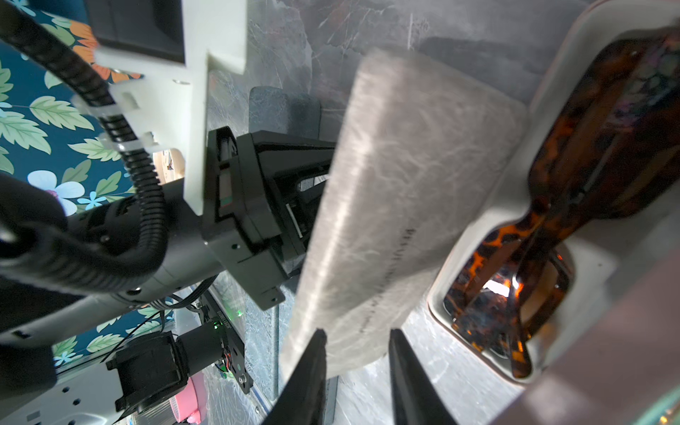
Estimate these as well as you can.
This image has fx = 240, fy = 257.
The surface at x=278, y=153 or the surface at x=549, y=160: which one is farther away from the camera? Tell me briefly.
Looks like the surface at x=278, y=153.
The surface at x=191, y=79 or the surface at x=475, y=278: which one is farther away from the camera? Tell me briefly.
Looks like the surface at x=475, y=278.
The surface at x=104, y=368 or the surface at x=510, y=348: which one is farther away from the camera? Tell me briefly.
Looks like the surface at x=104, y=368.
What's the distance from my viewpoint to the surface at x=361, y=282 in mm? Answer in a sentence.
It's roughly 102 millimetres from the lens.
Give me the direct distance from the surface at x=361, y=282 to the surface at x=104, y=368. In mm, please. Tell me briefly.
Roughly 445 millimetres in a straight line.
What is the direct line distance between the surface at x=475, y=278 and the surface at x=549, y=160 in mm? Tell me briefly.
Around 69 millimetres, point to point.
